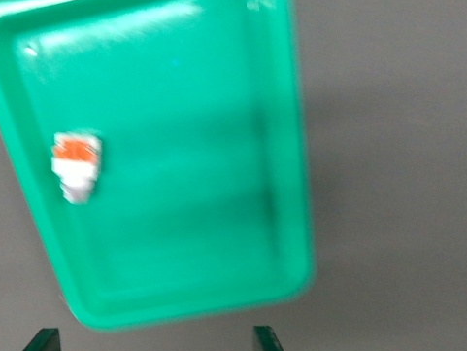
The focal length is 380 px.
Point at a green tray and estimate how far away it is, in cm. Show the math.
Location: (173, 65)
Opposite edges: (14, 164), (301, 128)
Apparent size = sqrt((301 - 14)^2 + (164 - 128)^2) = 289 px
True size: about 26.5 cm
Distance = focal length * true size / apparent size = 380 * 26.5 / 289 = 34.8 cm
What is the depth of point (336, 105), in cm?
35.5
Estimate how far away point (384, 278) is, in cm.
43.0
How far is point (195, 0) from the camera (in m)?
0.320
